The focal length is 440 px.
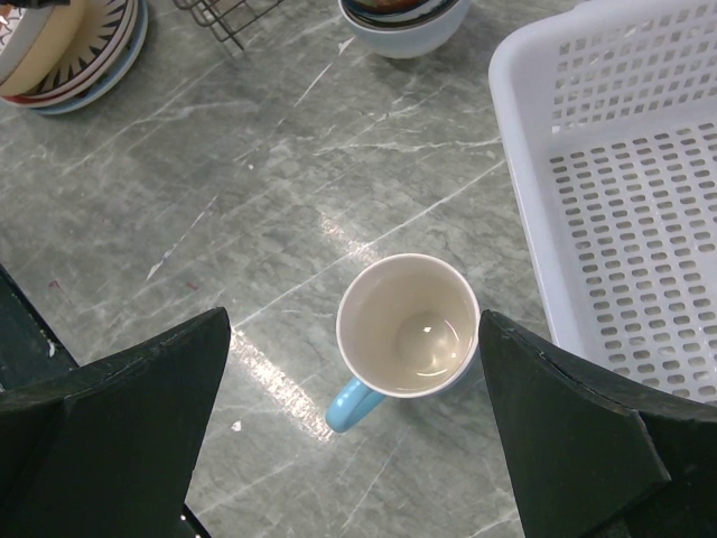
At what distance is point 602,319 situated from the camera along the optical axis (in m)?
0.313

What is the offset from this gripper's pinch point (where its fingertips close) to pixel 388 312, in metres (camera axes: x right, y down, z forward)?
(0.020, 0.013, 0.158)

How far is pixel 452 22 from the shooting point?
0.372 meters

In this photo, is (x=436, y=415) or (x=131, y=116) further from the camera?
(x=131, y=116)

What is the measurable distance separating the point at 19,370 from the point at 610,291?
0.542 metres

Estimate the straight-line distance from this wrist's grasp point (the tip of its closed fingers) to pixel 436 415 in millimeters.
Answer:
209

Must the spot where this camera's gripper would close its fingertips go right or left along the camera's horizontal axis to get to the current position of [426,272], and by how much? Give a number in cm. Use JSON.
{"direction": "right", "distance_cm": 4.2}

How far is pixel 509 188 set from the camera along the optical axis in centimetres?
36.7

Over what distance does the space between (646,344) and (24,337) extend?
1.850 ft

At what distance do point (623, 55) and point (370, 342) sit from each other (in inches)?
10.24

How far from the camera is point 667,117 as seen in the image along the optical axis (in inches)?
13.38

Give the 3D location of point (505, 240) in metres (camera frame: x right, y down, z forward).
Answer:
(0.112, -0.021, 0.354)

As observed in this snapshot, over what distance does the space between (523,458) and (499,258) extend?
10.24 inches

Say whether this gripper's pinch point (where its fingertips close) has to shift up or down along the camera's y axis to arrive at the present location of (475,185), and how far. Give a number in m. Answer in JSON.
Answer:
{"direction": "up", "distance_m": 0.088}

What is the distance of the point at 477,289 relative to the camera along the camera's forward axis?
0.348 metres

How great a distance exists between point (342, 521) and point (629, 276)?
0.276 metres

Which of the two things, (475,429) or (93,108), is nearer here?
(475,429)

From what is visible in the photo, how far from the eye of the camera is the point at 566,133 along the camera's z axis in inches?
13.80

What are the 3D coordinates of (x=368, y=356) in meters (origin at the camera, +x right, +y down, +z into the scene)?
(0.001, 0.057, 0.278)

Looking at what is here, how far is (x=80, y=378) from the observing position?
87mm

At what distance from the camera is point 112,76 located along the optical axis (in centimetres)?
50.3

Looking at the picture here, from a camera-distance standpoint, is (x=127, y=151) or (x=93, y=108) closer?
(x=127, y=151)

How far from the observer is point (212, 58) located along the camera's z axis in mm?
502

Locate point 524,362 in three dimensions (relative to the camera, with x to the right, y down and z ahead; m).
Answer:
(0.038, 0.023, 0.105)

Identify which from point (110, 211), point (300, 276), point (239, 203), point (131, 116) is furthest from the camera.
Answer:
point (131, 116)

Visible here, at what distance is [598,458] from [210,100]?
1.673 ft

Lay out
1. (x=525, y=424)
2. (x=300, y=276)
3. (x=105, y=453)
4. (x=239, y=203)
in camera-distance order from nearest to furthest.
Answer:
1. (x=105, y=453)
2. (x=525, y=424)
3. (x=300, y=276)
4. (x=239, y=203)
